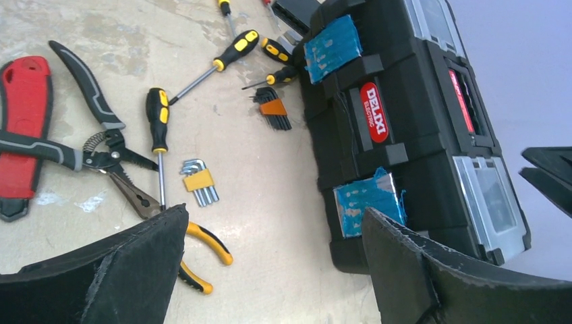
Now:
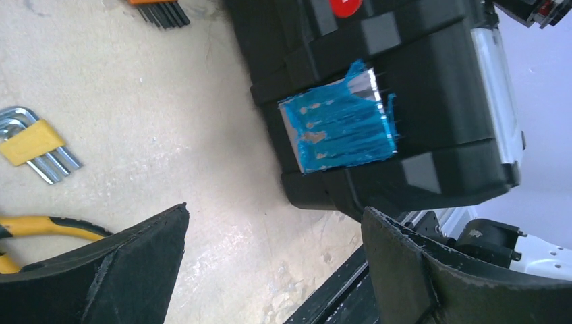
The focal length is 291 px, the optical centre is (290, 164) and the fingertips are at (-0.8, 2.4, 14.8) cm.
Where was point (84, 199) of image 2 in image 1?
[214, 221]
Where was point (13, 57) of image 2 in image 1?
[202, 134]
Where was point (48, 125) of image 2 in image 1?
[208, 172]
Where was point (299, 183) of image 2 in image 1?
[341, 246]
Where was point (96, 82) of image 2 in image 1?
[235, 153]
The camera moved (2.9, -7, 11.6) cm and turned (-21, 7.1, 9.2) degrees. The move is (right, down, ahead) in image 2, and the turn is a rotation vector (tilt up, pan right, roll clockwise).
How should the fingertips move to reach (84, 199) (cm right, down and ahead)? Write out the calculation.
In image 1: (214, 221)
Lens distortion: small
Without the rotation = (214, 221) rotated by (21, -7.1, -9.2) degrees = (177, 128)
Disparity in x = 177 - 84 = 93 px
Pixels from centre = 177 - 290 = -113 px
Depth = (focal length × move right - pixels from centre × move ahead) / disparity = (291 × 2.9 - (-113) × 11.6) / 93 = (843.9 - (-1310.8)) / 93 = 2154.7 / 93 = 23.2 cm
Right of the camera ≈ -16.7 cm
Down from the camera ≈ 2.8 cm
Offset = (right, down, depth) - fingertips = (-16.7, 2.8, 23.2) - (-0.8, 2.4, 14.8) = (-15.9, 0.4, 8.4) cm
Between the fingers? no
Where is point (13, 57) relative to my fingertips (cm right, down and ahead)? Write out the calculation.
In image 1: (202, 134)
Lens distortion: small
Without the rotation = (202, 134) rotated by (21, -7.1, -9.2) degrees = (135, 33)
Disparity in x = 135 - 13 = 122 px
Pixels from centre = 135 - 290 = -155 px
Depth = (focal length × move right - pixels from centre × move ahead) / disparity = (291 × 2.9 - (-155) × 11.6) / 122 = (843.9 - (-1798)) / 122 = 2641.9 / 122 = 21.7 cm
Right of the camera ≈ -20.9 cm
Down from the camera ≈ -8.0 cm
Offset = (right, down, depth) - fingertips = (-20.9, -8.0, 21.7) - (-0.8, 2.4, 14.8) = (-20.1, -10.4, 6.9) cm
Between the fingers? no
